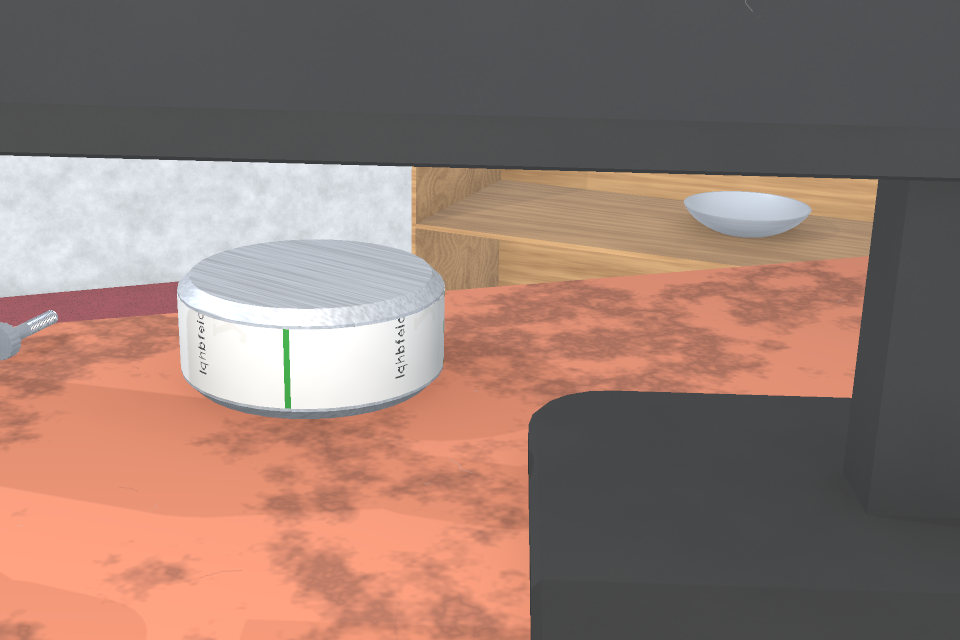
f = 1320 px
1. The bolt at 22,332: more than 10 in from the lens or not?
Yes.
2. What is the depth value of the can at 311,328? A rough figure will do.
15 in.
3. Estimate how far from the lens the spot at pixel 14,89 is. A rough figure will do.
11 in.
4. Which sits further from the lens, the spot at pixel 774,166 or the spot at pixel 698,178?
The spot at pixel 698,178.
